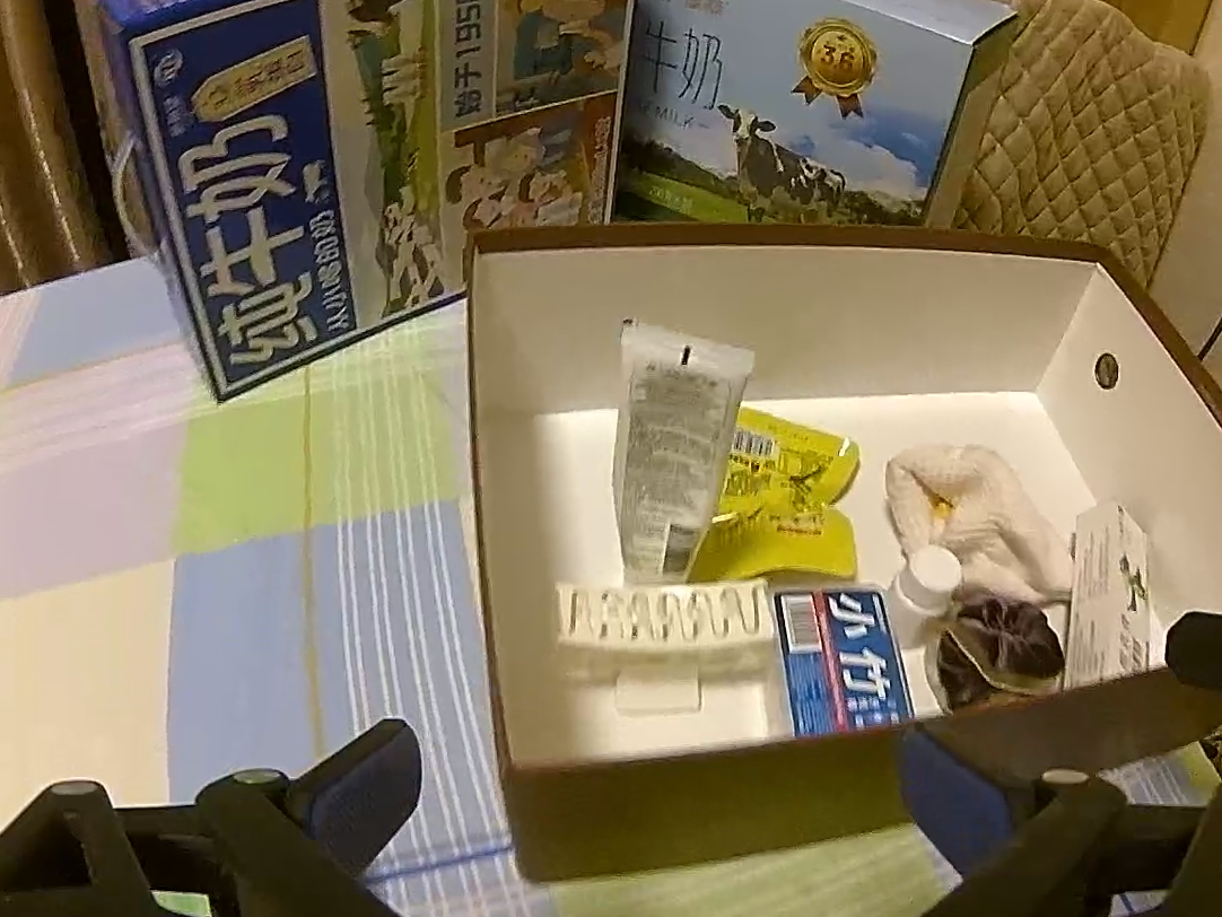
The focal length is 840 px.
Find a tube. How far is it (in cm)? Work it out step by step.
Location: (678, 450)
Endpoints: (614, 453), (727, 459)
Span in pixels = sqrt((727 - 614)^2 + (459 - 453)^2) = 113 px
Actual span ≈ 4.1 cm
Distance = focal length * actual span / span in pixels = 840 * 4.1 / 113 = 30.5 cm
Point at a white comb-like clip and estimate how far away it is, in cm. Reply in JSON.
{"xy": [661, 625], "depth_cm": 32.0}
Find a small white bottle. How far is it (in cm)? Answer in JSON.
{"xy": [928, 585], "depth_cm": 34.3}
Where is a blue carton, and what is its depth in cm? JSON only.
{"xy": [841, 675], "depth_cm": 32.8}
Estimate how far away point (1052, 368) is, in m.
0.478
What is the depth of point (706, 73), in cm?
46.6
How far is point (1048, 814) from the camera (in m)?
0.087
